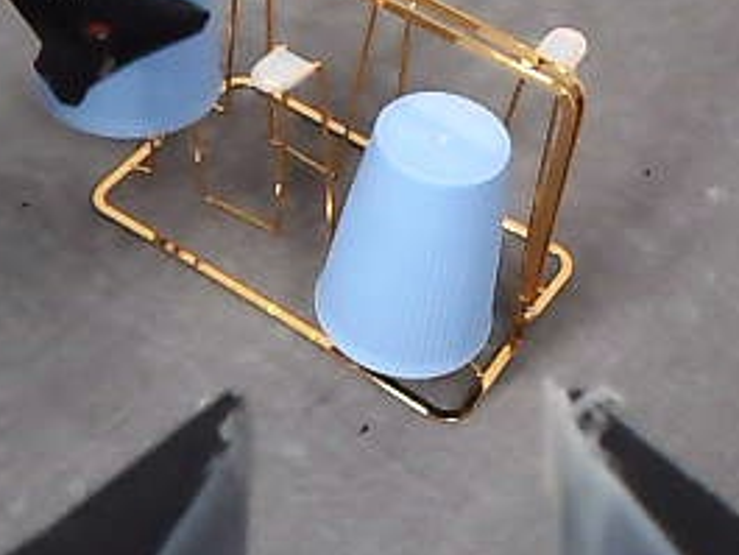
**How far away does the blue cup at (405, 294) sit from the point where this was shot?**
Roughly 517 millimeters.

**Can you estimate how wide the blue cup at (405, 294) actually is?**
roughly 69 millimeters

